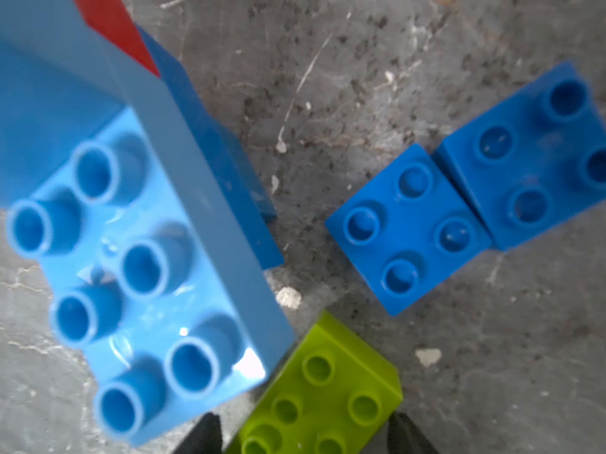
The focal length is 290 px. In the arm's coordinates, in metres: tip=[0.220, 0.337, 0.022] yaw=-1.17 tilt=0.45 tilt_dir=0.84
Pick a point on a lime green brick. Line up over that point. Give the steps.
Lime green brick: at (334, 395)
Spot straight below the gripper: (311, 426)
Offset right in the picture ≈ 0.009 m
Offset up in the picture ≈ 0.016 m
Picture right, in the arm's axes = (cos(yaw), sin(yaw)) = (cos(-1.17), sin(-1.17)) = (0.390, -0.921)
Picture up, in the arm's axes = (-sin(yaw), cos(yaw)) = (0.921, 0.390)
Move = offset right · picture right + offset up · picture up = 0.009 · (0.390, -0.921) + 0.016 · (0.921, 0.390) = (0.018, -0.002) m
New position = tip + move = (0.220, 0.337) + (0.018, -0.002) = (0.238, 0.335) m
Length of the move = √(0.018² + (-0.002)²) = 0.018 m
Lined up before the move (within 0.02 m)? 0.018 < 0.02, so yes
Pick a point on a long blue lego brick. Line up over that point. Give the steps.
Long blue lego brick: at (533, 163)
Spot straight below the gripper: (311, 426)
Offset right in the picture ≈ 0.055 m
Offset up in the picture ≈ 0.074 m
Picture right, in the arm's axes = (cos(yaw), sin(yaw)) = (cos(-1.17), sin(-1.17)) = (0.390, -0.921)
Picture up, in the arm's axes = (-sin(yaw), cos(yaw)) = (0.921, 0.390)
Move = offset right · picture right + offset up · picture up = 0.055 · (0.390, -0.921) + 0.074 · (0.921, 0.390) = (0.090, -0.022) m
New position = tip + move = (0.220, 0.337) + (0.090, -0.022) = (0.310, 0.315) m
Length of the move = √(0.090² + (-0.022)²) = 0.093 m
Lined up before the move (within 0.02 m)? 0.093 ≥ 0.02, so no
